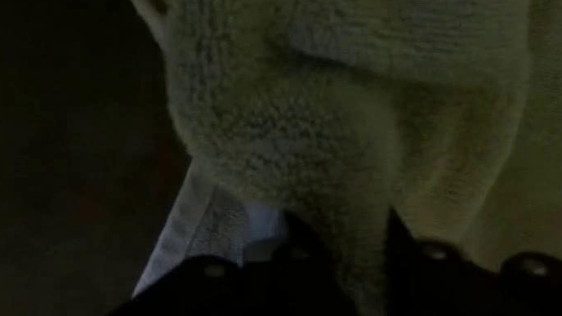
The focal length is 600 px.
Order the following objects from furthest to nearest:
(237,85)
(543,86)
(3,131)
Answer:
(543,86), (3,131), (237,85)

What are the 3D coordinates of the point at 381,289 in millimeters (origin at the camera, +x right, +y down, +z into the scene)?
(23, 31, 143)

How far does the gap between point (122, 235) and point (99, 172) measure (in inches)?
1.56

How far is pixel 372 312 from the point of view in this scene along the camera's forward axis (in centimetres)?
14.4

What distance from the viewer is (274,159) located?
0.146m

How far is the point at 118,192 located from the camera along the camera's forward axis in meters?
0.295

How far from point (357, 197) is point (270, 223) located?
0.022 m

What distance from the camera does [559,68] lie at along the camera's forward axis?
0.301m

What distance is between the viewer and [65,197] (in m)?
0.285

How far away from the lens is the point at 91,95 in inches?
10.54

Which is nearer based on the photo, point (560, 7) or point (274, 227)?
point (274, 227)

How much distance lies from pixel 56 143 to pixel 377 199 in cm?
17.9

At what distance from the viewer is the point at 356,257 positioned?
0.146m

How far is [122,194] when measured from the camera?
296 millimetres

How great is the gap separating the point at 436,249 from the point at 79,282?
23.0 cm

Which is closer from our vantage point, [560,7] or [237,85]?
[237,85]

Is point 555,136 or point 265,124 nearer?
point 265,124

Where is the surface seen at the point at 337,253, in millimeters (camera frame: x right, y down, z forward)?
(13, 23, 146)

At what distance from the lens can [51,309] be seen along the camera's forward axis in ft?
1.015

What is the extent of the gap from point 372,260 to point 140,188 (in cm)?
18.1

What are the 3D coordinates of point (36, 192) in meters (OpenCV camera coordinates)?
(-0.117, 0.017, 0.278)

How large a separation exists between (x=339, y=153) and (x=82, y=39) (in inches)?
6.12

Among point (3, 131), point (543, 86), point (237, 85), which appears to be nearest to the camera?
point (237, 85)
